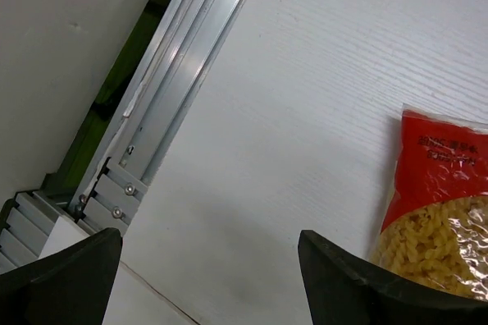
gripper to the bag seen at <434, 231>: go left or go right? Right, judging by the image.
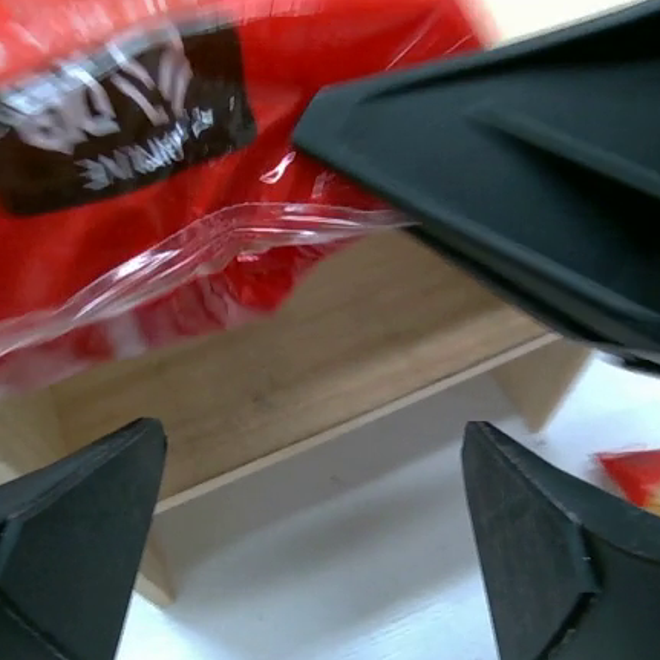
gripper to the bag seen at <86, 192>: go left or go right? Left, judging by the image.
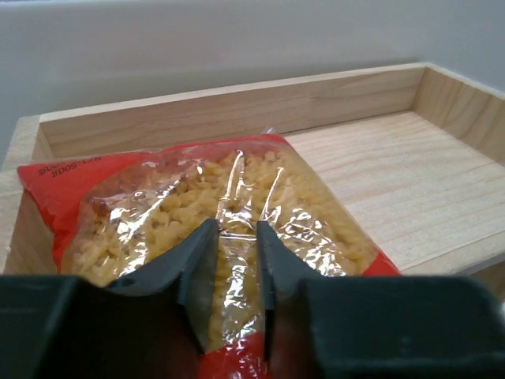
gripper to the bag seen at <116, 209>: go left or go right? Left, judging by the image.
